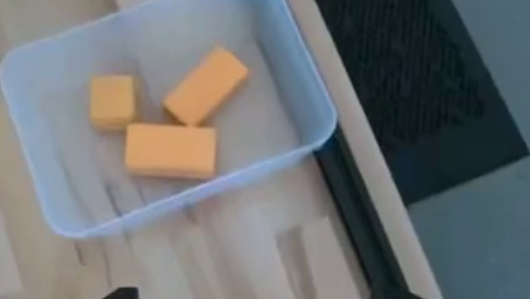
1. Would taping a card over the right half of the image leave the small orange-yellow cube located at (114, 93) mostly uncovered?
Yes.
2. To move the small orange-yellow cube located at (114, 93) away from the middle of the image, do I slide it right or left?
Left.
